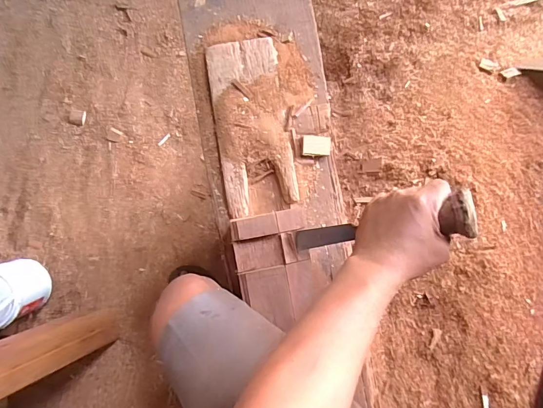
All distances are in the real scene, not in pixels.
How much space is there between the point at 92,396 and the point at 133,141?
2.738ft

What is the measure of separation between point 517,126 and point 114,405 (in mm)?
1411

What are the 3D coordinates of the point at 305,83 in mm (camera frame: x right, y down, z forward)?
(52, -183, 579)

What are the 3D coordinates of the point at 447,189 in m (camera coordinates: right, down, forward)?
(0.193, -0.016, 0.420)

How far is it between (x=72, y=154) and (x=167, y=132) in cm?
31.6

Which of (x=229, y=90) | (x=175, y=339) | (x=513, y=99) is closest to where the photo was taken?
(x=175, y=339)

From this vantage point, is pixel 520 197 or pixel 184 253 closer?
pixel 520 197

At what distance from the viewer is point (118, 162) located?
1.223m

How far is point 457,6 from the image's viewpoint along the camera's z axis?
116.6 cm

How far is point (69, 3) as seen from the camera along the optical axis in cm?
125.8

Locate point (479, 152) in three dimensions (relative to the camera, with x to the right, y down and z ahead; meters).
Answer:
(0.464, -0.116, 0.852)

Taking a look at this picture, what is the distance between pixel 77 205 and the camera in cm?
121.1

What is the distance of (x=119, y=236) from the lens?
1.214 meters

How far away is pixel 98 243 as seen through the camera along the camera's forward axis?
122.1cm

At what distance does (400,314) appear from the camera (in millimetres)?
731

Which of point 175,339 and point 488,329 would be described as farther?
point 488,329

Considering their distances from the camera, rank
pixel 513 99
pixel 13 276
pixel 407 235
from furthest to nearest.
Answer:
pixel 13 276 → pixel 513 99 → pixel 407 235

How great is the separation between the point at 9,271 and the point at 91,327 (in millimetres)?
278

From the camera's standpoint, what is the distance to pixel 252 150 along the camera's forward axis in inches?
22.09

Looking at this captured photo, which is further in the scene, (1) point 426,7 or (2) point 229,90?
(1) point 426,7

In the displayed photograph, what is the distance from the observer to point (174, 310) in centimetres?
47.2

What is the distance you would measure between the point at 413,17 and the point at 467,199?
0.964 meters

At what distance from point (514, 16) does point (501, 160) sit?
62.1 centimetres
